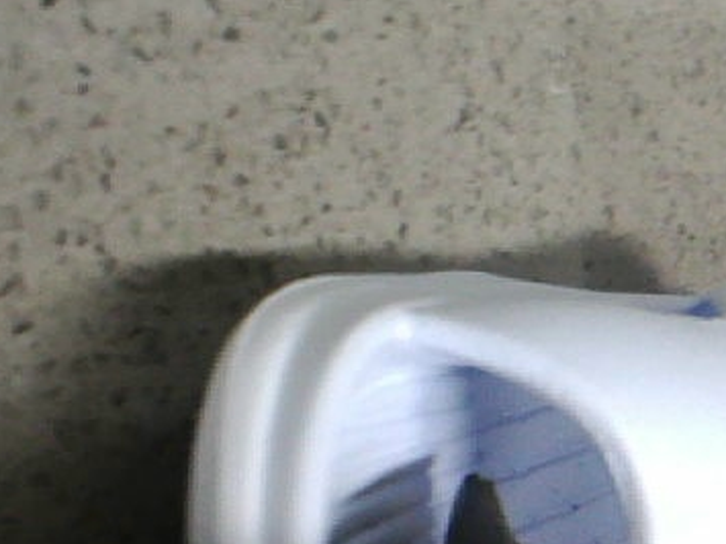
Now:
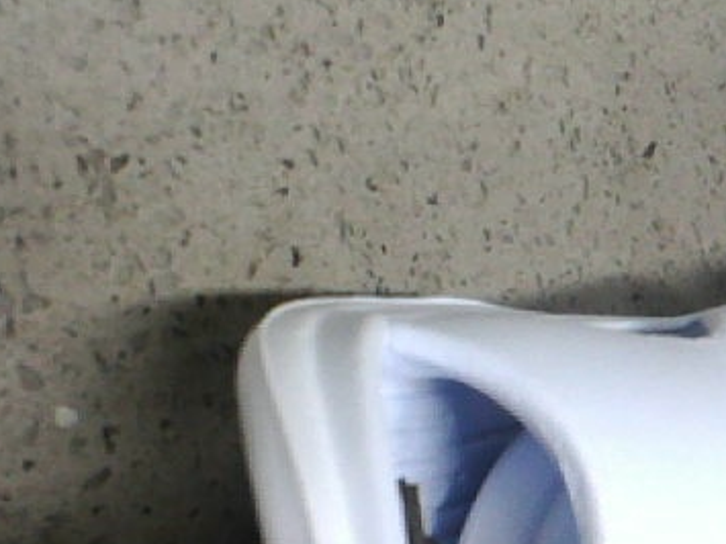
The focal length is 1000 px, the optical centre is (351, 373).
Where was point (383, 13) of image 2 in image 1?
[719, 192]
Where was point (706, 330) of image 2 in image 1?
moved
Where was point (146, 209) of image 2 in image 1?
hidden
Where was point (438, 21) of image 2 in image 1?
out of view
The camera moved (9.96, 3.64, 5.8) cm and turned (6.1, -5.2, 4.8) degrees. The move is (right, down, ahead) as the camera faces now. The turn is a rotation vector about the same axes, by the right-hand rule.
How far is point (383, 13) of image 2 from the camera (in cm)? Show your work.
Match in image 1: (719, 192)
Lens distortion: small
With the camera's turn undone = (719, 192) rotated by (-6.1, 5.2, -4.8) degrees = (807, 261)
Parallax in x = 807 − 383 = 424 px
Pixels from centre = 807 − 351 = 456 px
Depth = (focal length × move right − pixels from centre × move ahead) ÷ parallax = (1000 × 9.96 − 456 × 5.8) ÷ 424 = (9960 − 2644.8) ÷ 424 = 7315.2 ÷ 424 = 17.3 cm
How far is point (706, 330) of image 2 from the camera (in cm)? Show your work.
Match in image 1: it moved, so can't triangulate
Depth ≈ 17.3 cm
